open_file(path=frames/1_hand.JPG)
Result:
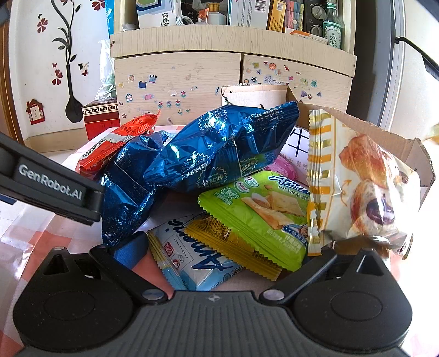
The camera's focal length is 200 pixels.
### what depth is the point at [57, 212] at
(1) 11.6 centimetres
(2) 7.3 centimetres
2

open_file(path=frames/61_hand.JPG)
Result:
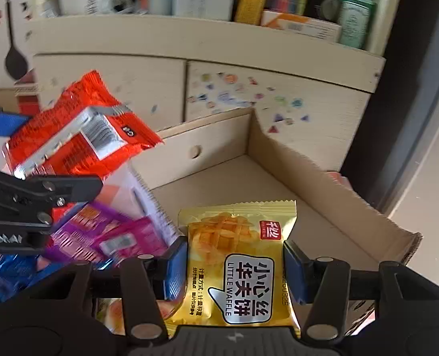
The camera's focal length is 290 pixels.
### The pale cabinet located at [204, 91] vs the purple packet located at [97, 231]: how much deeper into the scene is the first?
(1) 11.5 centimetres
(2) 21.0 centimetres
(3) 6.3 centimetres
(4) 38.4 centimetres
1

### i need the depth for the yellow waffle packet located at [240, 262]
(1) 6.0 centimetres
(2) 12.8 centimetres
2

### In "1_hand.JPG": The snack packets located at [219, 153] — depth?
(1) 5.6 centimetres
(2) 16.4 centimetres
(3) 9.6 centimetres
3

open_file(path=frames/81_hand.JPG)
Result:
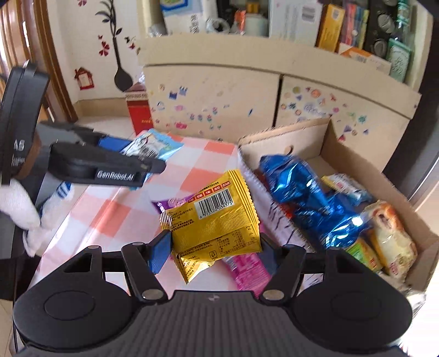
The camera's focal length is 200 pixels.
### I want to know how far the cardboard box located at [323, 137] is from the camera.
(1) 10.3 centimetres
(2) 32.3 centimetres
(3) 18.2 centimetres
2

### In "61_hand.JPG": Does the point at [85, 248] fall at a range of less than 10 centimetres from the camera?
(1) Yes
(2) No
2

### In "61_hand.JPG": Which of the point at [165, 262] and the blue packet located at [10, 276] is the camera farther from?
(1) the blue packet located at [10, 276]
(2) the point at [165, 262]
1

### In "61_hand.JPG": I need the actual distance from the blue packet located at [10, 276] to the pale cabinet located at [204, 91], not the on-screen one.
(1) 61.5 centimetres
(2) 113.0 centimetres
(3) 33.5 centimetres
3

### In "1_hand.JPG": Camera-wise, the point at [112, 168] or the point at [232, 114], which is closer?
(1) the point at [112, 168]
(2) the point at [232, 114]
2

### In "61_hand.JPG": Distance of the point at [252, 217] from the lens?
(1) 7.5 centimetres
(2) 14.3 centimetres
2

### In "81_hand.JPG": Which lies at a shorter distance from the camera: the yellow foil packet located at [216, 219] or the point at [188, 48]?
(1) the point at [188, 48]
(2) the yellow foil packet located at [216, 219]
2

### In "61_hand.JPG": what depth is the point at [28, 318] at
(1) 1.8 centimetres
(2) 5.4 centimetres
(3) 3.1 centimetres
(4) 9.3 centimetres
2

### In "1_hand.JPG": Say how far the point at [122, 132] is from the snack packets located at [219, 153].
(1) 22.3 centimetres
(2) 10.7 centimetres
2

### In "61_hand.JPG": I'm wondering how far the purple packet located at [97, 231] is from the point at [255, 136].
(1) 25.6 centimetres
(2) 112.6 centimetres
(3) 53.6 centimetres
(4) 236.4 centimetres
1

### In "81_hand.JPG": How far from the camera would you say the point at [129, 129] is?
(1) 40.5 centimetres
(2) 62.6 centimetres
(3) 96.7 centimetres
3

